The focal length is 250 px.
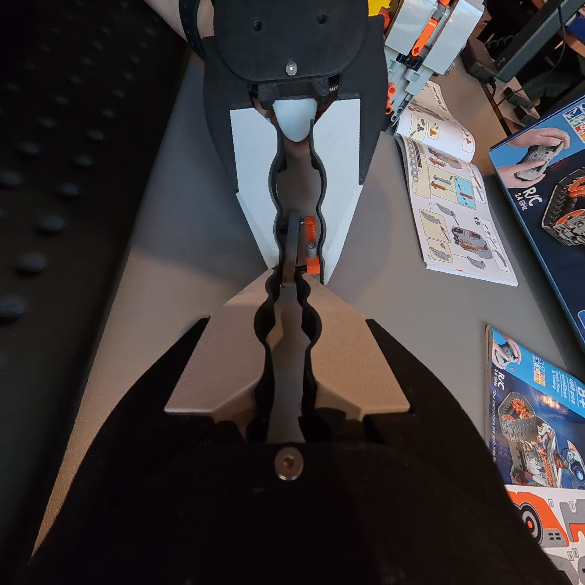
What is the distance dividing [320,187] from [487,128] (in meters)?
0.399

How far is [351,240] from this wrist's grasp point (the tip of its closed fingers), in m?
0.083

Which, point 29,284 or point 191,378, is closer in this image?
point 191,378

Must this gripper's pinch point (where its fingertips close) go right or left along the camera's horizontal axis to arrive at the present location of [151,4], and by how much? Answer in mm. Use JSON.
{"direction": "left", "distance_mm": 115}

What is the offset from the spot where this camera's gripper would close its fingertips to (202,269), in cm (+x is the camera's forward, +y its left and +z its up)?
(0.5, 5.6, 0.2)

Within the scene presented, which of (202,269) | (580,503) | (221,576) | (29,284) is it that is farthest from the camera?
(580,503)

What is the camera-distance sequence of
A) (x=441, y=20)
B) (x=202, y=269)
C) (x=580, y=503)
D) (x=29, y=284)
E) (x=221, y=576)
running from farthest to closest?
(x=441, y=20) > (x=580, y=503) > (x=202, y=269) > (x=29, y=284) > (x=221, y=576)

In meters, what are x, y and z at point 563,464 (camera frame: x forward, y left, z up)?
(0.188, -0.208, -0.132)

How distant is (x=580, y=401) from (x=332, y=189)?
0.289 m

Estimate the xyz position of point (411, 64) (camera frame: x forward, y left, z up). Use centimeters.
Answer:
(22.8, -11.0, 21.2)

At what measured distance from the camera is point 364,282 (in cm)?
19.8

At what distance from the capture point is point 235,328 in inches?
3.57

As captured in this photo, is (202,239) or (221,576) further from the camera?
(202,239)

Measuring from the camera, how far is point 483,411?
0.613ft

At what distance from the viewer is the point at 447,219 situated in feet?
0.875

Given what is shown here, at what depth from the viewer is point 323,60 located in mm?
118

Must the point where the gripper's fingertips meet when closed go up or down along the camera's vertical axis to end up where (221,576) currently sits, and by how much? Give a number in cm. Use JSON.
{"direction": "down", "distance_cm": 5.7}

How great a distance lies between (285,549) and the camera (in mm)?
40

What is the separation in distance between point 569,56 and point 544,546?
8.330 feet

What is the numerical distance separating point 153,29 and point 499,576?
0.339 metres

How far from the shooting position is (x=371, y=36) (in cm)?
11.7

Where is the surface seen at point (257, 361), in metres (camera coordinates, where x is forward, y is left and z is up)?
(0.077, 0.011, -0.022)

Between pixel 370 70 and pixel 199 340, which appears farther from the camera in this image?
pixel 370 70

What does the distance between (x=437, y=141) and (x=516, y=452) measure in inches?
13.36

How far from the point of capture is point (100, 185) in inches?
5.39

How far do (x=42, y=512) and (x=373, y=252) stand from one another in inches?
9.40

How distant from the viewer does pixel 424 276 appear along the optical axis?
8.79 inches
